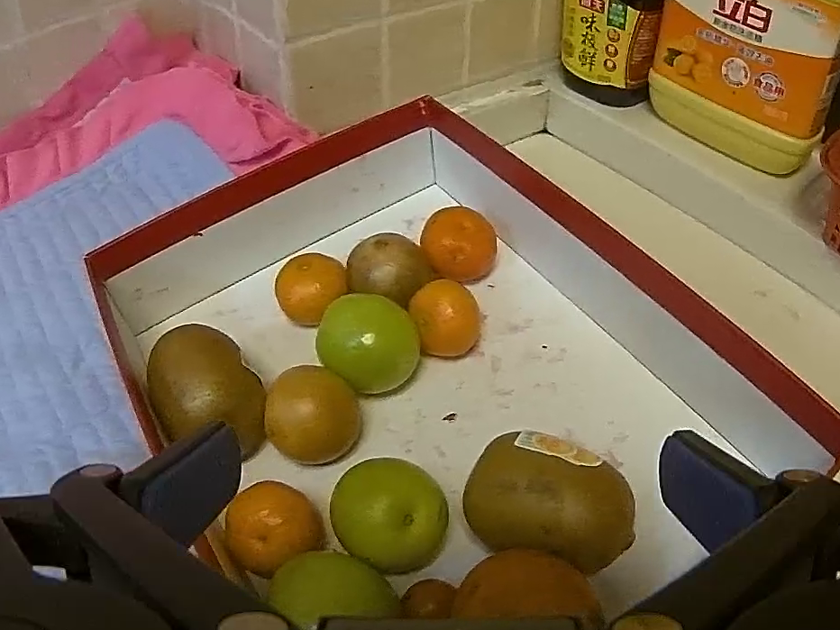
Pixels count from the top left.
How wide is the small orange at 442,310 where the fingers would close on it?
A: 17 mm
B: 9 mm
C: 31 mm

C

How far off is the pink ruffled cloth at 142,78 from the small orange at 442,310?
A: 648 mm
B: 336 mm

B

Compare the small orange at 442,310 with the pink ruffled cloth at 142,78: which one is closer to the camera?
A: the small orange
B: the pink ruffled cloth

A

